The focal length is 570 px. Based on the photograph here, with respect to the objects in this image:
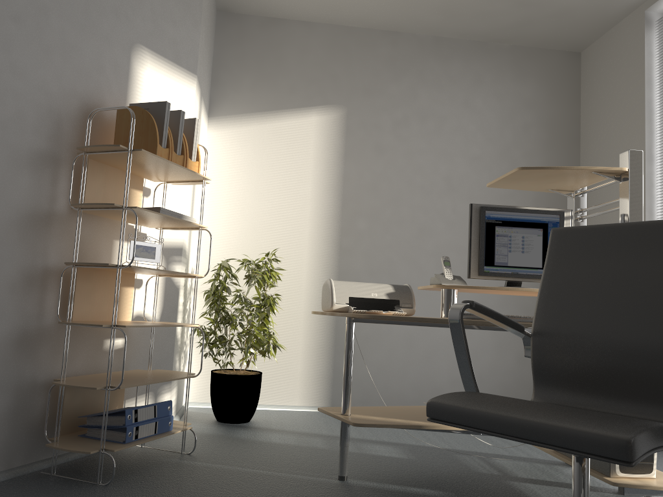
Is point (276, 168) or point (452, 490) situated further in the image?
point (276, 168)

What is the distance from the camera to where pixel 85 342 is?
271 cm

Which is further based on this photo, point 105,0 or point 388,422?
point 105,0

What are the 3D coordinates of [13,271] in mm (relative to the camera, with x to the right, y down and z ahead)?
(-1292, 94, 2337)

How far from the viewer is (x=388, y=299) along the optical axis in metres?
2.88

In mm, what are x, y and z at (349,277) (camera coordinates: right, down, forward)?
(135, 219, 4359)

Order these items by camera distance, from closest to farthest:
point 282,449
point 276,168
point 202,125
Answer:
point 282,449 < point 202,125 < point 276,168

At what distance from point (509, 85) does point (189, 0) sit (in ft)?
8.57

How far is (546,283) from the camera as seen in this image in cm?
179

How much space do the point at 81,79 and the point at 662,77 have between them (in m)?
3.63

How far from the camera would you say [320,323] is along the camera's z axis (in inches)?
169

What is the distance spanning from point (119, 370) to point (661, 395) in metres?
2.43

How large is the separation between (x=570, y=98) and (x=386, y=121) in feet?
5.18

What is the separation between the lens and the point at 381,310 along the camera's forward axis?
280cm

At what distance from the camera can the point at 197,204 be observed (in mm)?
4056

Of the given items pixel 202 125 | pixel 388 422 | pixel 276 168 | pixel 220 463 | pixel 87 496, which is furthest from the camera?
pixel 276 168

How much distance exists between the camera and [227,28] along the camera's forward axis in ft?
14.5

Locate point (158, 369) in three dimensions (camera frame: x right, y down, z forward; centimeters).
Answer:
(-97, 68, 324)

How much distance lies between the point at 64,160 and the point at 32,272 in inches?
20.6

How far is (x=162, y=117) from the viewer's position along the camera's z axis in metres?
2.69

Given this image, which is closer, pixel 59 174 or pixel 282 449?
pixel 59 174

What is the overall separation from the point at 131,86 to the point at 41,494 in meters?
1.96

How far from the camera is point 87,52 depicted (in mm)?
2698
